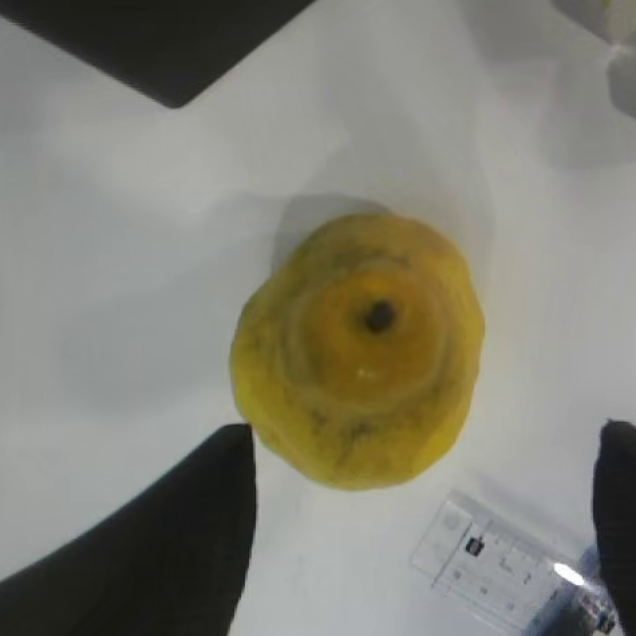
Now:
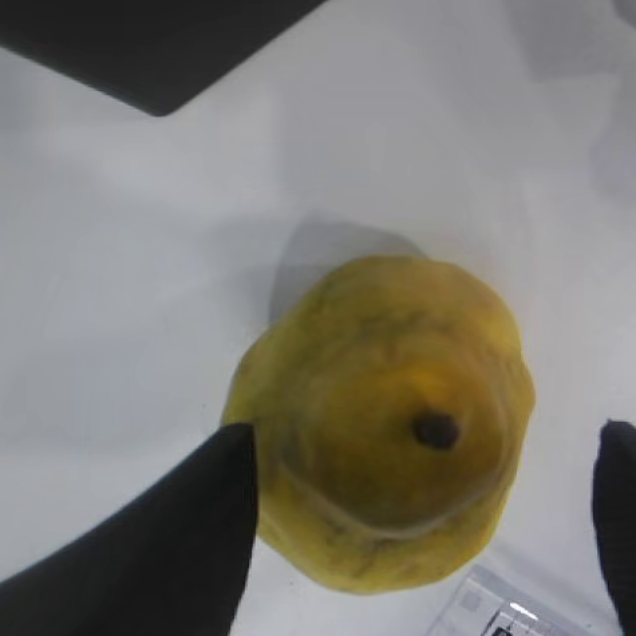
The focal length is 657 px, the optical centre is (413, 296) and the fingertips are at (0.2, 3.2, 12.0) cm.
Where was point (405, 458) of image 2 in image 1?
[360, 340]
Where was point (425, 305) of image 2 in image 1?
[386, 245]
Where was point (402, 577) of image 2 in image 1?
[377, 466]
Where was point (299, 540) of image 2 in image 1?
[293, 437]
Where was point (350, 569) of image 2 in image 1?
[334, 457]
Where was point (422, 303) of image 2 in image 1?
[384, 244]
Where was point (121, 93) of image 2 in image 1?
[141, 87]
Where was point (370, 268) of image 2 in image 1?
[345, 222]
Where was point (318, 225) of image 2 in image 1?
[307, 196]
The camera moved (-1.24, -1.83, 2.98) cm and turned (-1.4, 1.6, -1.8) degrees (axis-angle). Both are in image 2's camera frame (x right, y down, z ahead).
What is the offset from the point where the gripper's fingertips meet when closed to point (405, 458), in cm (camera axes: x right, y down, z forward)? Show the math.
In image 1: (360, 340)
Lens distortion: small
Corrected for the turn = (360, 340) rotated by (1.4, -1.6, 1.8) degrees = (340, 322)
Disparity in y = 322 - 458 = -136 px
Pixels from centre = 322 - 296 = 26 px
Depth = (focal length × move down - pixels from centre × move ahead) / disparity = (657 × (-1.83) - 26 × 2.98) / (-136) = (-1202.31 - 77.48) / (-136) = -1279.79 / (-136) = 9.4 cm
Right of the camera = (x - centre x) × depth / focal length = (405 - 413) × 9.4 / 657 = -0.1 cm
Down from the camera = (y - centre y) × depth / focal length = (458 - 296) × 9.4 / 657 = 2.3 cm
From the fingertips = (right, down, depth) - fingertips = (-0.1, 2.3, 9.4) - (0.2, 3.2, 12.0) = (-0.3, -0.9, -2.6) cm
Between the fingers? maybe
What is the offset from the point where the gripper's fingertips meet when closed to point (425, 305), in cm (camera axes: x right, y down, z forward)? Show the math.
In image 1: (386, 245)
Lens distortion: small
Corrected for the turn = (386, 245) rotated by (1.4, -1.6, 1.8) degrees = (369, 228)
Disparity in y = 228 - 305 = -77 px
Pixels from centre = 228 - 296 = -68 px
Depth = (focal length × move down - pixels from centre × move ahead) / disparity = (657 × (-1.83) - (-68) × 2.98) / (-77) = (-1202.31 - (-202.64)) / (-77) = -999.67 / (-77) = 13.0 cm
Right of the camera = (x - centre x) × depth / focal length = (425 - 413) × 13.0 / 657 = 0.2 cm
Down from the camera = (y - centre y) × depth / focal length = (305 - 296) × 13.0 / 657 = 0.2 cm
From the fingertips = (right, down, depth) - fingertips = (0.2, 0.2, 13.0) - (0.2, 3.2, 12.0) = (0.0, -3.0, 1.0) cm
Between the fingers? no
